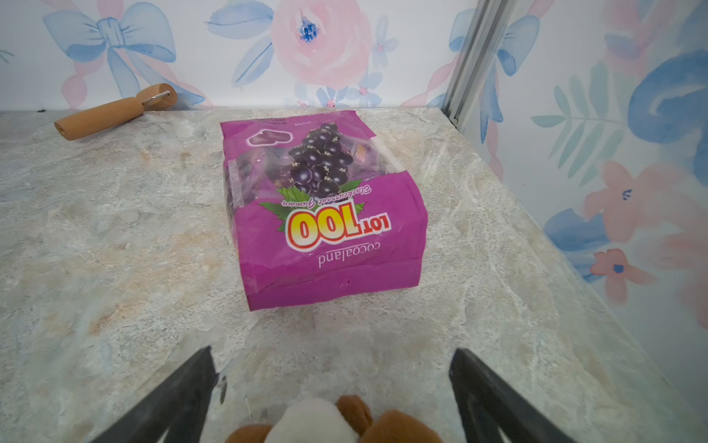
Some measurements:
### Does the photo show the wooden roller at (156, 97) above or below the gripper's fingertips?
Above.

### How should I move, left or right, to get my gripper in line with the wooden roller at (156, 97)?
left

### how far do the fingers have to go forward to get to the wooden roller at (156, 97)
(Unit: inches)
12.2

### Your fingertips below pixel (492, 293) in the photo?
Yep.

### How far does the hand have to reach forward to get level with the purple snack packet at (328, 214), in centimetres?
9.2

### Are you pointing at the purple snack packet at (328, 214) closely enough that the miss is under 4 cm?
Yep.

